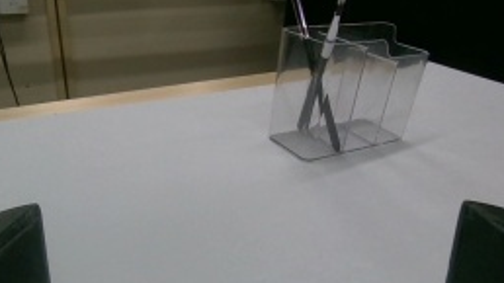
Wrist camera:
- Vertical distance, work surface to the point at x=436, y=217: 0.000 metres
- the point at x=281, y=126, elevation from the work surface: 0.020 metres
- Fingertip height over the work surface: 0.101 metres
